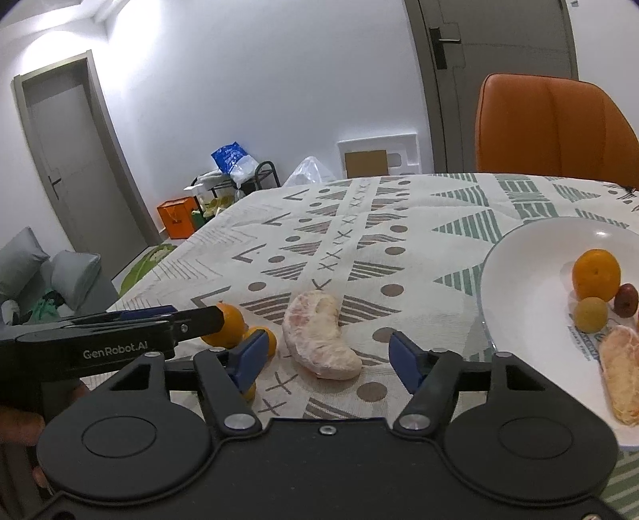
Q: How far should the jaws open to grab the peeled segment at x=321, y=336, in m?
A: 0.040 meters
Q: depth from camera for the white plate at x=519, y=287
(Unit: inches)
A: 7.3 inches
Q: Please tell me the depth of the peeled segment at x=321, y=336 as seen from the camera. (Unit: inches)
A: 8.0 inches
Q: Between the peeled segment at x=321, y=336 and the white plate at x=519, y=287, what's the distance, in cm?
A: 15.0 centimeters
